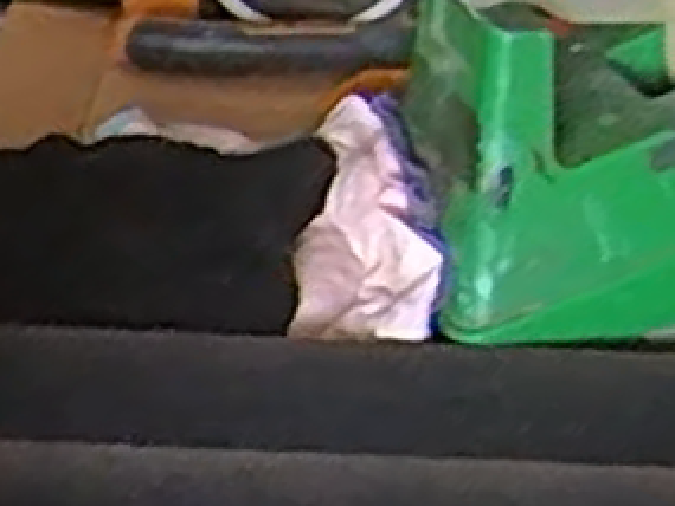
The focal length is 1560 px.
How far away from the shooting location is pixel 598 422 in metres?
0.37

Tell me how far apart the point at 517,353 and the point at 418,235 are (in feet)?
0.14

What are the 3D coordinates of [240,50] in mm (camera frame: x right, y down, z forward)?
(-35, -71, 559)

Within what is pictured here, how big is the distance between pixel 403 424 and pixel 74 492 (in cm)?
7.8

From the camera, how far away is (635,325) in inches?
15.72

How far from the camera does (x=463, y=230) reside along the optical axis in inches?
15.50

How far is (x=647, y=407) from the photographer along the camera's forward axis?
372mm

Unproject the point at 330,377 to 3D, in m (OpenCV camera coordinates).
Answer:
(-0.002, 0.030, 0.377)

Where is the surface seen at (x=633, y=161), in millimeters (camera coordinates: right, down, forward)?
(72, -22, 388)

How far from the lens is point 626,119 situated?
39.6 centimetres

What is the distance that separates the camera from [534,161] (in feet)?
1.25

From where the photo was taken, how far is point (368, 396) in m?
0.37

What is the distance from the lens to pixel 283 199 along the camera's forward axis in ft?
1.49

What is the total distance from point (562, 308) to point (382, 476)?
7.3 cm

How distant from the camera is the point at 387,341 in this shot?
0.40 metres

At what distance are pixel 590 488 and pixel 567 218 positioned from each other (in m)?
0.07
